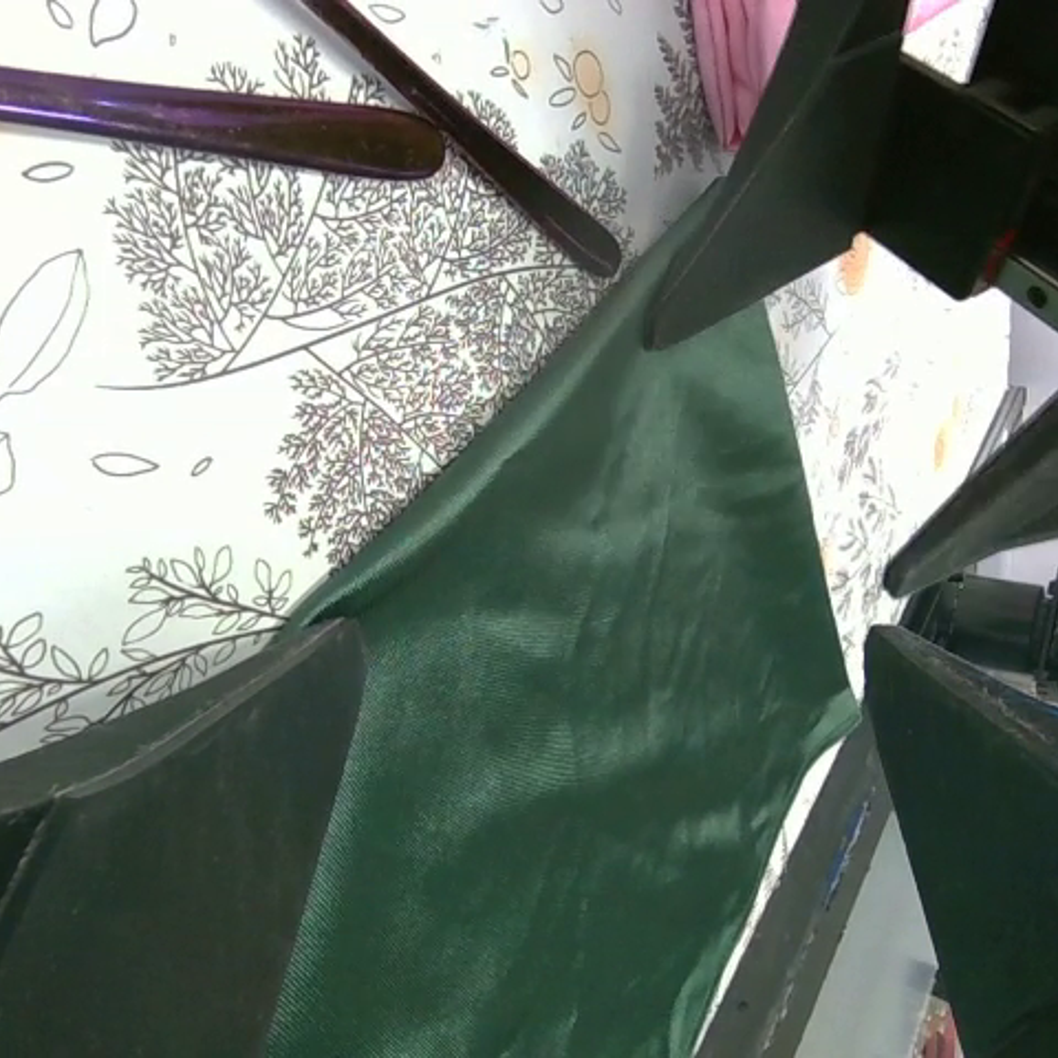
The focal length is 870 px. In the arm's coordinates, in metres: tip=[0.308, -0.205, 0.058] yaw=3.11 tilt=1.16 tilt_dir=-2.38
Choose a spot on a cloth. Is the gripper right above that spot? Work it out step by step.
Cloth: pixel (607, 693)
Spot straight below the gripper: (436, 609)
Offset right in the image ≈ 0.064 m
Offset up in the image ≈ -0.036 m
Image right, in the arm's axes = (cos(yaw), sin(yaw)) = (cos(3.11), sin(3.11)) = (-1.000, 0.032)
Image up, in the arm's axes = (-sin(yaw), cos(yaw)) = (-0.032, -1.000)
Move = offset right × image right + offset up × image up = 0.064 × (-1.000, 0.032) + (-0.036) × (-0.032, -1.000) = (-0.063, 0.038) m
Goal = tip + move = (0.308, -0.205) + (-0.063, 0.038) = (0.245, -0.167) m
Distance to move = √((-0.063)² + 0.038²) = 0.074 m
Lined up (within 0.02 m)? 0.074 ≥ 0.02, so no
